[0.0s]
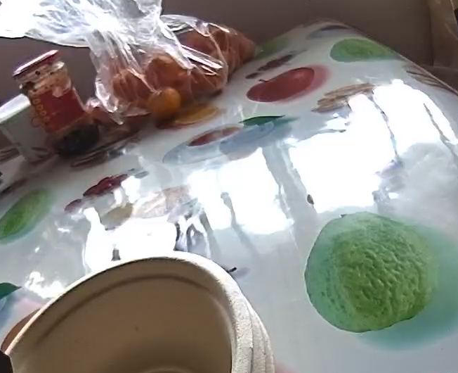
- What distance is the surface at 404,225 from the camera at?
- Approx. 242 mm
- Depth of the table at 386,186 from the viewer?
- Approx. 278 mm
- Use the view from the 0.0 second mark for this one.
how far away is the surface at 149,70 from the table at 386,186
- Approx. 336 mm
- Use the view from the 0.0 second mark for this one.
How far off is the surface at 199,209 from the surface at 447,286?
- Approx. 191 mm
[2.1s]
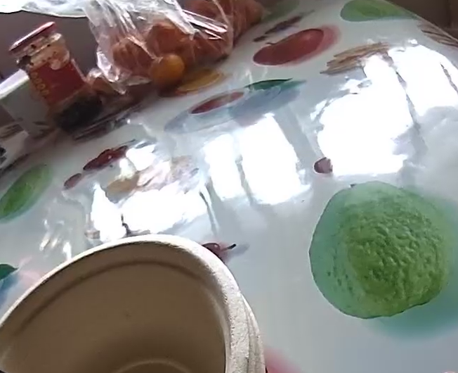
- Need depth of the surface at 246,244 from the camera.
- Approx. 239 mm
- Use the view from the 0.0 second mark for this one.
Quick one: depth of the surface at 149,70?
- Approx. 511 mm
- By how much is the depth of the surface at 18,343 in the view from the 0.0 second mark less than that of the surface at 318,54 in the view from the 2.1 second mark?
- 238 mm
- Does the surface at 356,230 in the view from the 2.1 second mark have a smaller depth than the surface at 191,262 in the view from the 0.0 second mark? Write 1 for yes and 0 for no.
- 0
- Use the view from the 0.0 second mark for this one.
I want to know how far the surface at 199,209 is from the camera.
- Approx. 329 mm
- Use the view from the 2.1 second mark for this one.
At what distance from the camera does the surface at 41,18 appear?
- Approx. 711 mm
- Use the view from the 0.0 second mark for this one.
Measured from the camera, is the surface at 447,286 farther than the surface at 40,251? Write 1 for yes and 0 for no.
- 0
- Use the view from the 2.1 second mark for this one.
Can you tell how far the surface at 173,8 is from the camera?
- Approx. 492 mm
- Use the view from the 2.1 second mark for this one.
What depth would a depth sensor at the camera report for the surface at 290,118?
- Approx. 331 mm
